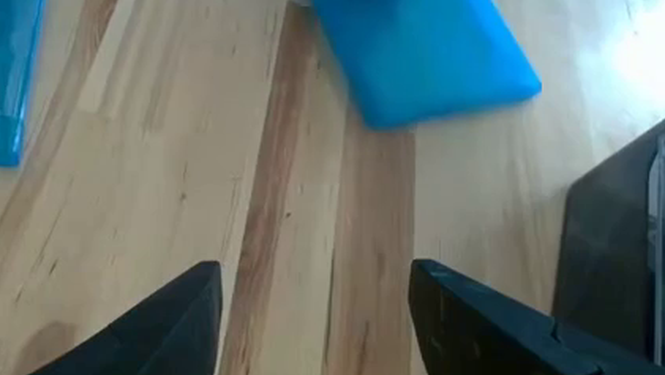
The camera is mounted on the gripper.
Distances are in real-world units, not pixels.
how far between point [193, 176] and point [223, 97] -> ~4.8 centimetres.
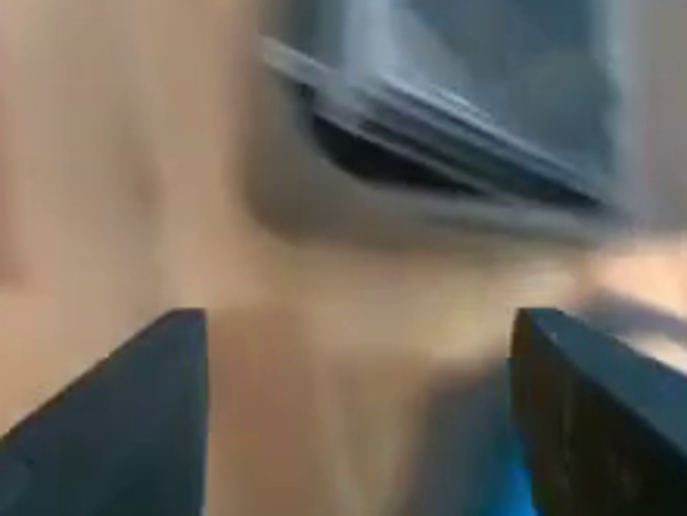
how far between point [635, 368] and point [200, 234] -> ~23.0 centimetres.
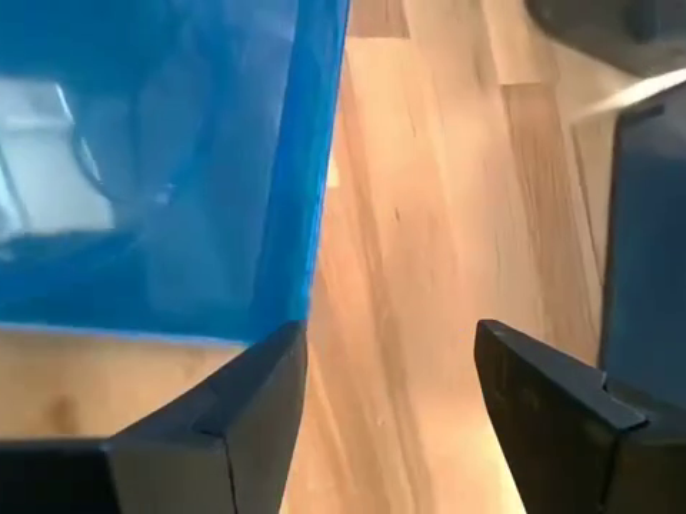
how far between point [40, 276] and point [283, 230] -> ~6.1 centimetres.
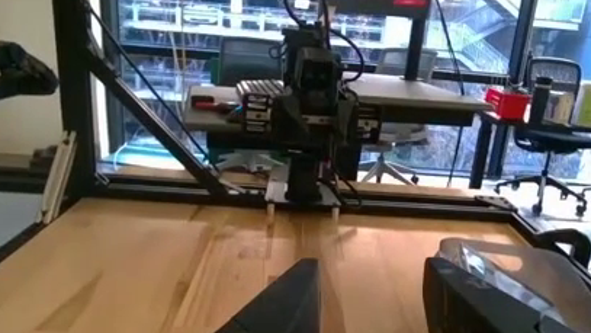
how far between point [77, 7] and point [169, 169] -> ~30.5 centimetres.
